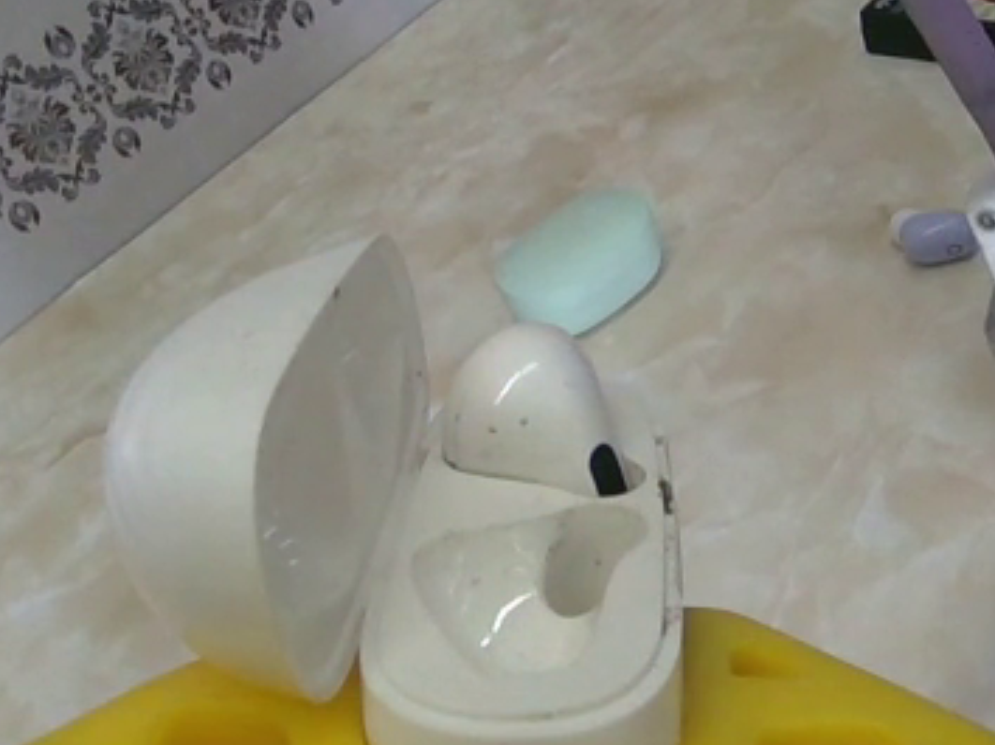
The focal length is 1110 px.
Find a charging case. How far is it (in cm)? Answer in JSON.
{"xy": [299, 527], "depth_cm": 6.7}
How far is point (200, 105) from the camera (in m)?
0.562
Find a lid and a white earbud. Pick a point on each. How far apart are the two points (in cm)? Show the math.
Lid: at (268, 428), depth ≈ 6.7 cm
White earbud: at (529, 420), depth ≈ 8.6 cm
Gap in the image plane ≈ 1.6 cm
Depth gap = 8.6 − 6.7 = 1.9 cm
Straight-line distance = √(gap in the image plane² + depth gap²) = √(1.6² + 1.9²) = 2.5 cm
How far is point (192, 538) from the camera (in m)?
0.063
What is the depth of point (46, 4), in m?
0.501
